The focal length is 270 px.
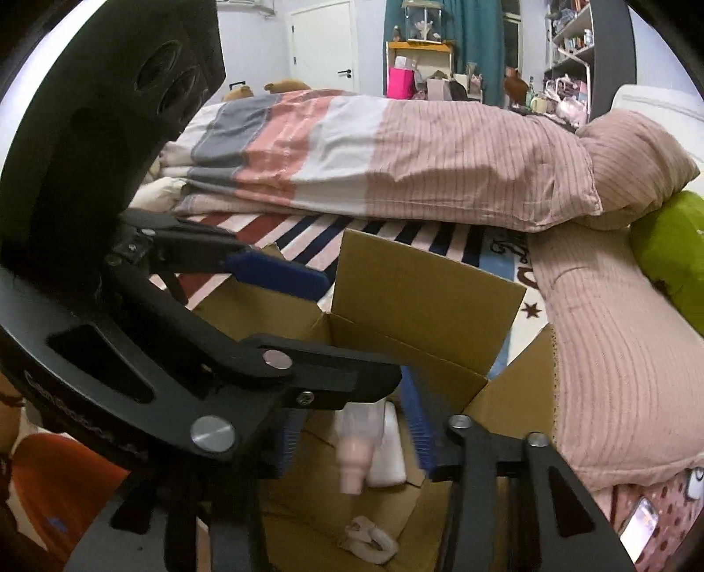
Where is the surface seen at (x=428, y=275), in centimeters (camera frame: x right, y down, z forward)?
(4.9, -1.6, 16.8)

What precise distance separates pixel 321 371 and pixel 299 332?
12.7cm

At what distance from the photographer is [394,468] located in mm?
197

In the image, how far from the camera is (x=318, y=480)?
209 mm

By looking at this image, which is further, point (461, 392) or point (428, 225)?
point (428, 225)

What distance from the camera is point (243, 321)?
16.1 cm

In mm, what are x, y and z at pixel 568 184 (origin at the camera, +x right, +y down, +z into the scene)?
(322, -173, 278)

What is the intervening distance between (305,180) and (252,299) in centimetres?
41.6

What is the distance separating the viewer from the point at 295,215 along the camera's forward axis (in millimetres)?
577

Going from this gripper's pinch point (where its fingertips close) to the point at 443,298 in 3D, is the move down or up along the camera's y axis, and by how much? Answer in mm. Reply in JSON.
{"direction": "up", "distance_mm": 38}

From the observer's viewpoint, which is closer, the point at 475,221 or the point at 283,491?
the point at 283,491

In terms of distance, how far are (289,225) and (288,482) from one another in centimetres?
48.0

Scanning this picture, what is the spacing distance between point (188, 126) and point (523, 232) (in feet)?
3.140

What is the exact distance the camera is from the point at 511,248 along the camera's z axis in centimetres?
46.2

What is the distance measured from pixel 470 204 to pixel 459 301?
32.3 cm

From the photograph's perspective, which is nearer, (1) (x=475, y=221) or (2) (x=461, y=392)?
(2) (x=461, y=392)

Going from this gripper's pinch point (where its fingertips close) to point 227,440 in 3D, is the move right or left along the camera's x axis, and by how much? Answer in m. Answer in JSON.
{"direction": "left", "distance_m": 0.024}

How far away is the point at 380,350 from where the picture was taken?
0.209m

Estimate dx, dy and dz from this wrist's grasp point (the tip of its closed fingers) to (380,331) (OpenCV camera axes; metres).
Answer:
(0.021, -0.013, 0.072)

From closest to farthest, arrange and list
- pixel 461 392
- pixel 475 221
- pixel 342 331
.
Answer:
pixel 461 392 < pixel 342 331 < pixel 475 221

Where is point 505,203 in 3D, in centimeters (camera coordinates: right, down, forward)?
(25.8, -16.2, 38.2)

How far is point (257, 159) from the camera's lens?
537 mm

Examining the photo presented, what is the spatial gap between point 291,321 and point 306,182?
0.407 meters

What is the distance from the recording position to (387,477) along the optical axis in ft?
0.627

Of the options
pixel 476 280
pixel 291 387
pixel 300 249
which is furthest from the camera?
pixel 300 249

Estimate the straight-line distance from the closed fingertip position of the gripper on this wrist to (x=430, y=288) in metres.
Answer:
0.078

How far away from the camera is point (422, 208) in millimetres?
450
